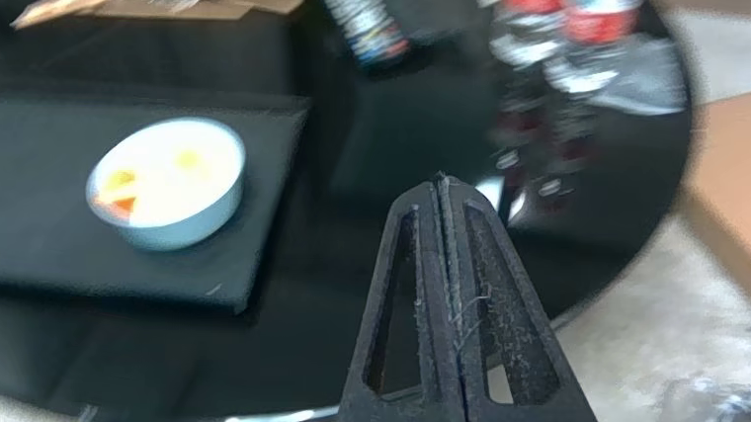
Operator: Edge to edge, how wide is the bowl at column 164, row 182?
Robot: It's about 13.2 cm across.
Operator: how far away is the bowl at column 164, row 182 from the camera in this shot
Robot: Its depth is about 56.4 cm.
